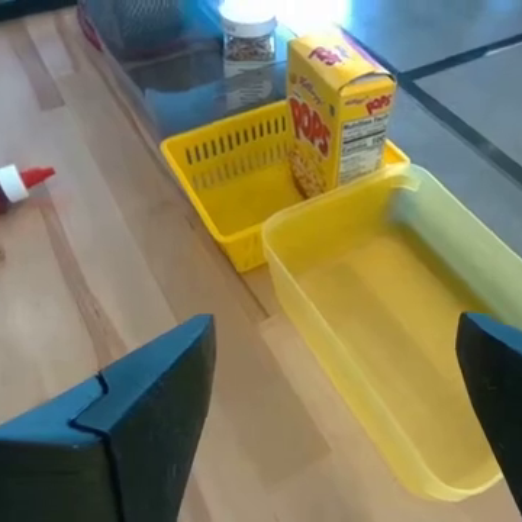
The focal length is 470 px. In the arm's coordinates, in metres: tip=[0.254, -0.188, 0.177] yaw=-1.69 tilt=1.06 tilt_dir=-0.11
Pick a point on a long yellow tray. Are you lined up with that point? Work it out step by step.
Long yellow tray: at (422, 334)
Spot straight below the gripper: (325, 514)
Gap right in the image ~ 0.069 m
Gap up in the image ~ 0.109 m
Image right, in the arm's axes = (cos(yaw), sin(yaw)) = (cos(-1.69), sin(-1.69)) = (-0.119, -0.993)
Image up, in the arm's axes = (-sin(yaw), cos(yaw)) = (0.993, -0.119)
Move = gap right * image right + gap up * image up = 0.069 * (-0.119, -0.993) + 0.109 * (0.993, -0.119) = (0.100, -0.081) m
Target = tip + move = (0.254, -0.188) + (0.100, -0.081) = (0.354, -0.269) m
Distance to move = sqrt(0.100**2 + (-0.081)**2) = 0.129 m
Lined up (within 0.02 m)? 0.129 >= 0.02, so no
